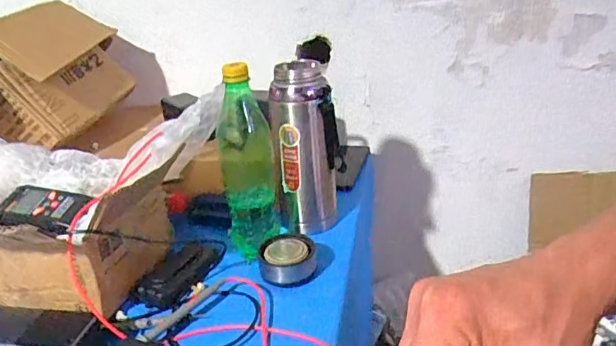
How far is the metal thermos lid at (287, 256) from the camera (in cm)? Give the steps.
Edges: (258, 260), (316, 260)
True size: about 6.8 cm
Apparent size = 316 - 258 = 58 px
Focal length: about 520 px
Depth = focal length * true size / apparent size = 520 * 6.8 / 58 = 61.0 cm
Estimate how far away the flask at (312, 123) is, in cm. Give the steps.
Edges: (297, 44), (318, 233)
True size: about 25.1 cm
Apparent size = sqrt((318 - 297)^2 + (233 - 44)^2) = 190 px
Depth = focal length * true size / apparent size = 520 * 25.1 / 190 = 68.7 cm
